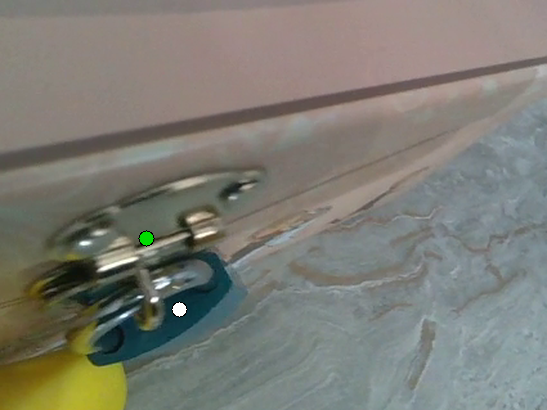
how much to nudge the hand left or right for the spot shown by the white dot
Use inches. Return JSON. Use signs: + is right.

{"right_in": -1.0}

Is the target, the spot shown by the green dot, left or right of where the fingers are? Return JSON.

{"value": "left"}

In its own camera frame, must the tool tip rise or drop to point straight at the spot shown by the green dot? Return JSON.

{"value": "up"}

